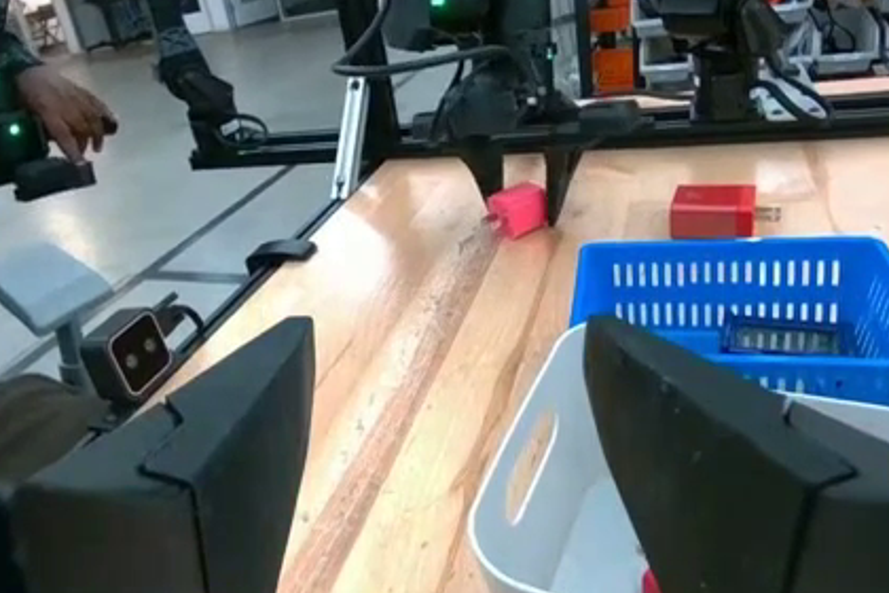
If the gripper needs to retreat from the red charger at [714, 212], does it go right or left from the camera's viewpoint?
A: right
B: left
B: left

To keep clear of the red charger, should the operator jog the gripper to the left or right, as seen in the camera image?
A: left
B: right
A: left

